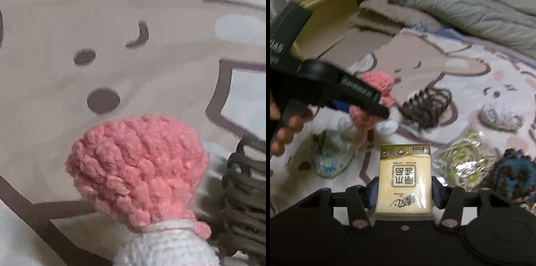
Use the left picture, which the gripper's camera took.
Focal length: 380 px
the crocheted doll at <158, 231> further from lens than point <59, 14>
no
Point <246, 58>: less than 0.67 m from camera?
yes
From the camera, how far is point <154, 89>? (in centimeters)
29.8 cm
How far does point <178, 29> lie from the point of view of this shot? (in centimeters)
34.5 cm
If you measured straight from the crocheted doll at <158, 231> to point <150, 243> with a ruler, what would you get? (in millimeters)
6 mm
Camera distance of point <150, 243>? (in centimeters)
13.4 cm
